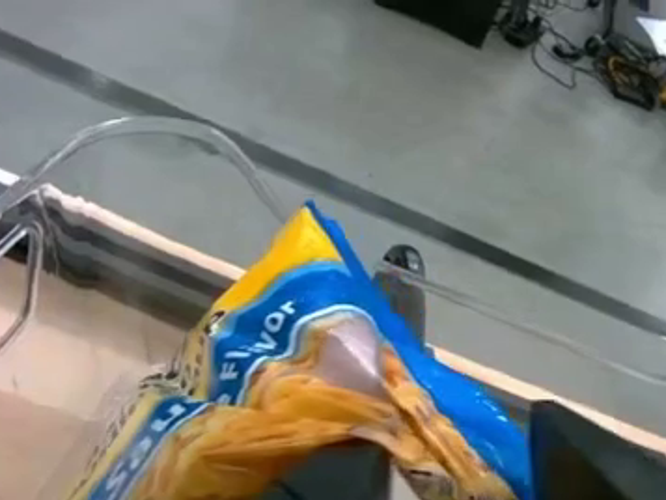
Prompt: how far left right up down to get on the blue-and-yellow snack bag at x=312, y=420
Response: left: 1 inch, then up: 0 inches

